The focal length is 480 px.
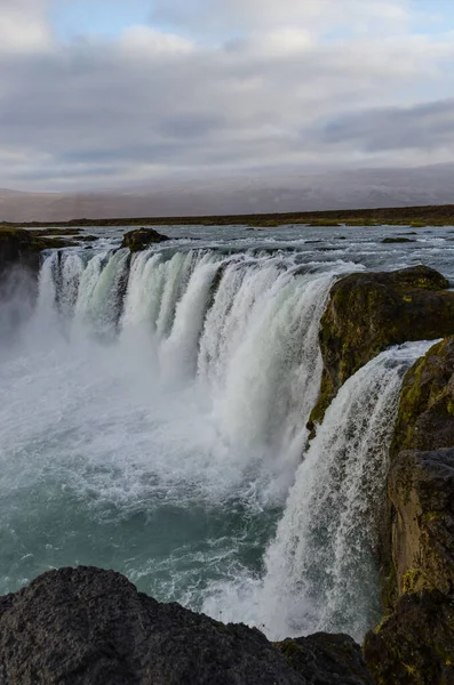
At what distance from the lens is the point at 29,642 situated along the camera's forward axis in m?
3.43

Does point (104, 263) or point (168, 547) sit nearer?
point (168, 547)

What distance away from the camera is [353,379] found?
32.2 ft

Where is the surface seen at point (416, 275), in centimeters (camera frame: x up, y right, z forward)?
(185, 525, 1337)

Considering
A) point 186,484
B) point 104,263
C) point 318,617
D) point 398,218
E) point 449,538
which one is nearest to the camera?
point 449,538

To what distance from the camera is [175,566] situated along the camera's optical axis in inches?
420

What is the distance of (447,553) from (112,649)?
3.28m

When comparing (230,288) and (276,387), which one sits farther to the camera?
(230,288)

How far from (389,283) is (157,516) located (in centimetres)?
848

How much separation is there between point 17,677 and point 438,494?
403cm

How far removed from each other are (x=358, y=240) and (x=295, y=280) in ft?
58.4

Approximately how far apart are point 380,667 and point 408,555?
61.5 inches

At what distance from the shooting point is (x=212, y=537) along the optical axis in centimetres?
1155

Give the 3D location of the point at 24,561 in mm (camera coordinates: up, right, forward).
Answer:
(-4953, -4578, 10930)

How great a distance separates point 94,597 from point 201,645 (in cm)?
94

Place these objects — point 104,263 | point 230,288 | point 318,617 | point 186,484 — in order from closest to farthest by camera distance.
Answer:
point 318,617 < point 186,484 < point 230,288 < point 104,263

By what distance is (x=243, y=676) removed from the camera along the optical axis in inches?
125

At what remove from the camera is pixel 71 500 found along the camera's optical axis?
13.1 m

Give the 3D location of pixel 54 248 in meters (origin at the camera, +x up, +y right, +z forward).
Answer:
(6.88, -12.59, 35.22)

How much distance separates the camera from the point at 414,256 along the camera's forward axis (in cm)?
2255

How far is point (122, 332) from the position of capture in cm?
2605

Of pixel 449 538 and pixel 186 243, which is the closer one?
pixel 449 538

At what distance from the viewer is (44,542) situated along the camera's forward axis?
11539 millimetres
